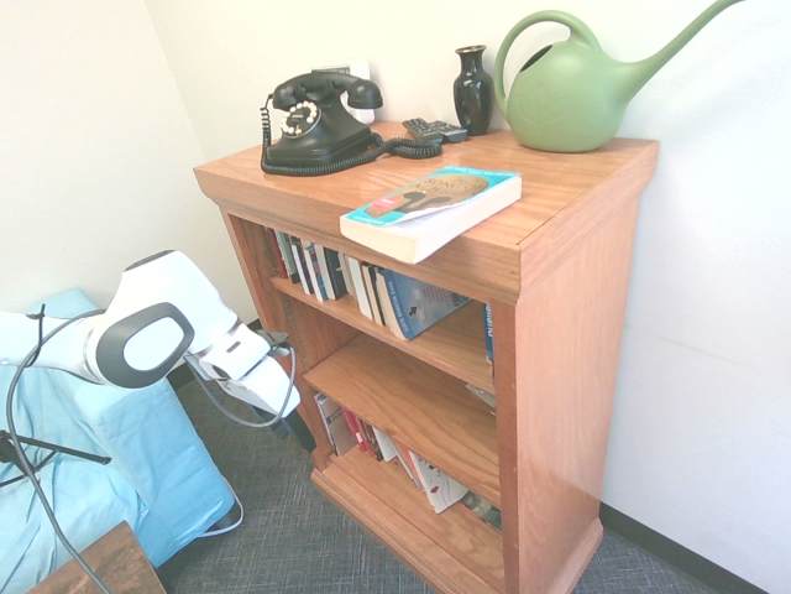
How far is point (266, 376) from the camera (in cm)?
63.2
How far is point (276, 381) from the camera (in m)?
0.64
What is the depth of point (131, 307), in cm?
57.7
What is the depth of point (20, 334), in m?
0.58
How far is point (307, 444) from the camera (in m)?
0.72
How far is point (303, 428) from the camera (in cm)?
71.4
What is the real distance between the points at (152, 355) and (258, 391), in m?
0.13
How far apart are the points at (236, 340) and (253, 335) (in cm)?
2.4
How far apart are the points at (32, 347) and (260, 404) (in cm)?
28.0
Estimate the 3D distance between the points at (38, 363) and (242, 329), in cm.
24.1
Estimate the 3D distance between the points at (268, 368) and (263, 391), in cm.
3.1
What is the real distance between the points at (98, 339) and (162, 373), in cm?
7.9
